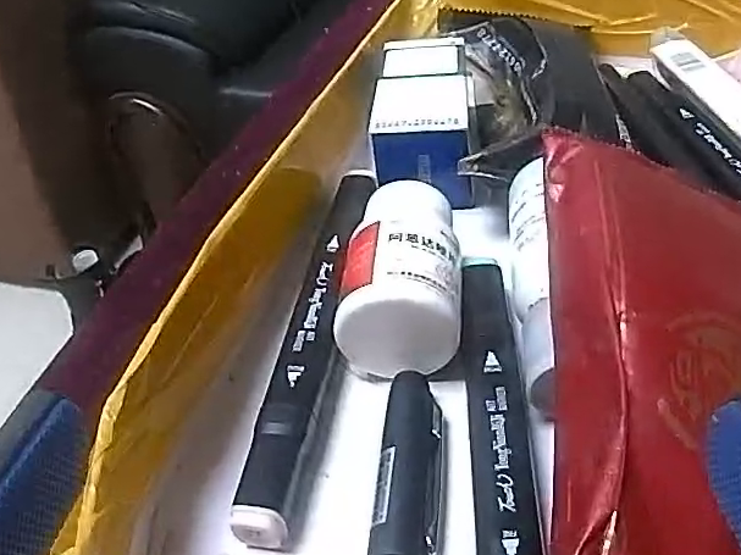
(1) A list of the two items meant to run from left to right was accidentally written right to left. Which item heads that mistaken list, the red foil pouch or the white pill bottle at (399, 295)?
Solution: The red foil pouch
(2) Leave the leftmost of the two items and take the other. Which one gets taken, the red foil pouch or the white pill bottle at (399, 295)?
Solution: The red foil pouch
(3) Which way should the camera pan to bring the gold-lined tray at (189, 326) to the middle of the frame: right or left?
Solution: Left
